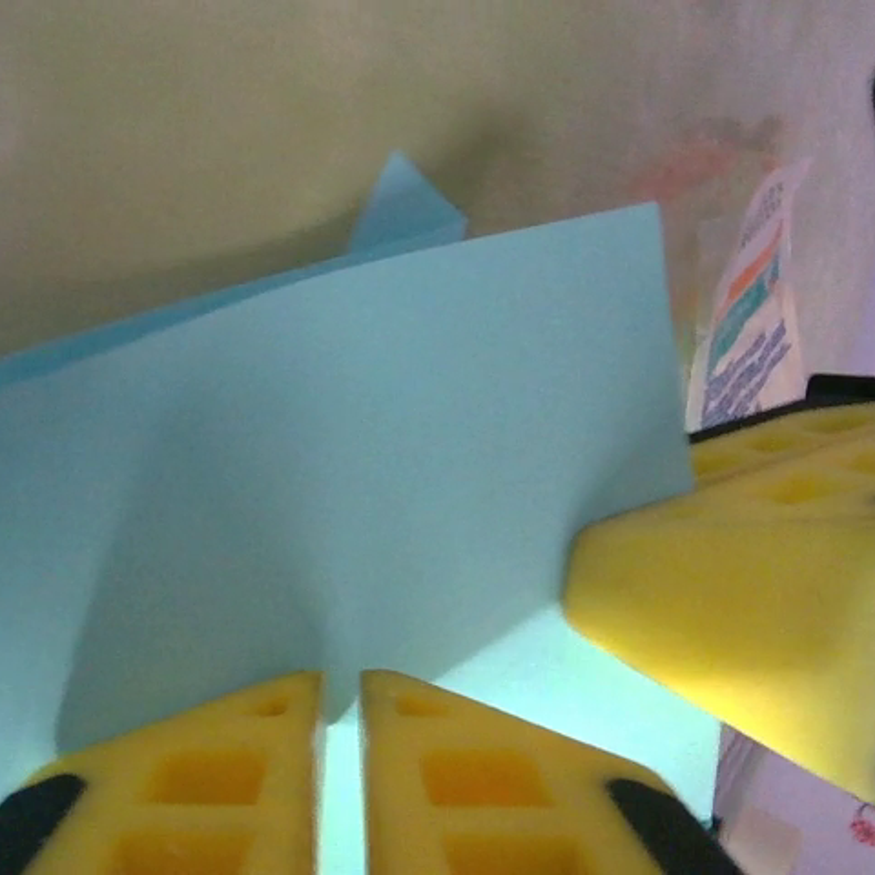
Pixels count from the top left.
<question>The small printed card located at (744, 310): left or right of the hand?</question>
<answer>right</answer>
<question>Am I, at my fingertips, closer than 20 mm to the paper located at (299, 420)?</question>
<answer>nope</answer>
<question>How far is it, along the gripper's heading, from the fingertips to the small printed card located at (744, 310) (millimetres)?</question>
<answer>151 mm</answer>
